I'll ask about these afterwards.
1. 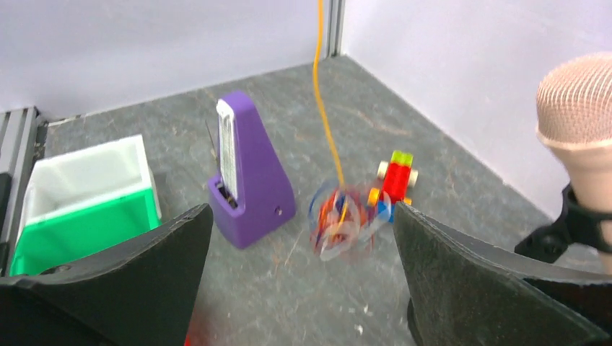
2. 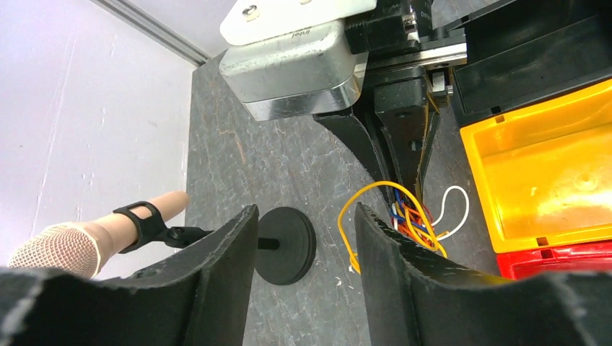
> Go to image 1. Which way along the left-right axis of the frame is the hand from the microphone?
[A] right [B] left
B
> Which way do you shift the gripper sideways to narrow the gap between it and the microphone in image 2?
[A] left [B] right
A
